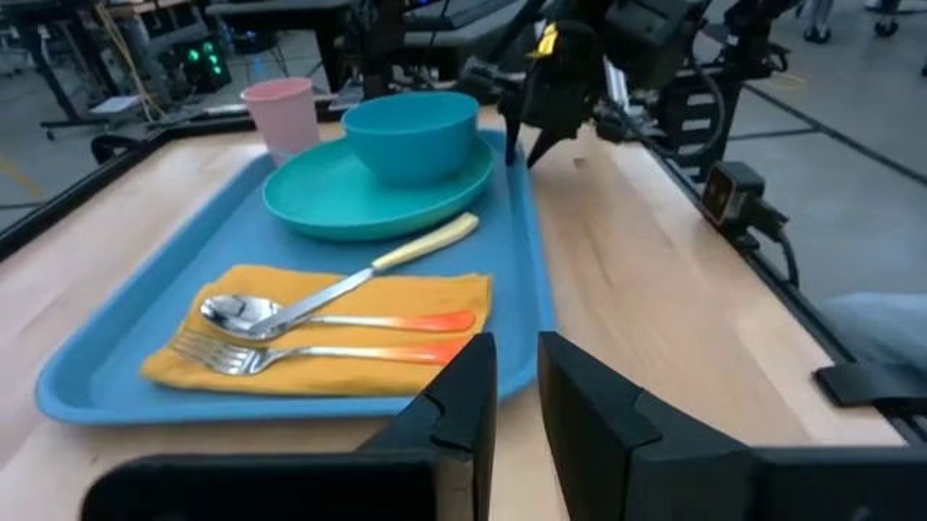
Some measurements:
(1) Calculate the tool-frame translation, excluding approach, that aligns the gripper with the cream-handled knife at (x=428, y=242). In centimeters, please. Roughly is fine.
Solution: left by 5 cm; down by 7 cm
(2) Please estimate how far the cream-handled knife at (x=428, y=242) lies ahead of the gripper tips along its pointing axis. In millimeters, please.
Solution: approx. 307 mm
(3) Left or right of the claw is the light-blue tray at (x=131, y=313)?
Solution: left
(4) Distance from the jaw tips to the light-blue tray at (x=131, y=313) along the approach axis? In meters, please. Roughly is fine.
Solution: approx. 0.23 m
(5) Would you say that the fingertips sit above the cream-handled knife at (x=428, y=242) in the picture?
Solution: no
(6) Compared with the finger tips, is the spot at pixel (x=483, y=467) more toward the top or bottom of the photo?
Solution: bottom
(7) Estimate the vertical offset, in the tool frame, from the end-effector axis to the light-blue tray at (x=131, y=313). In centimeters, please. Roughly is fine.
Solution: down by 11 cm
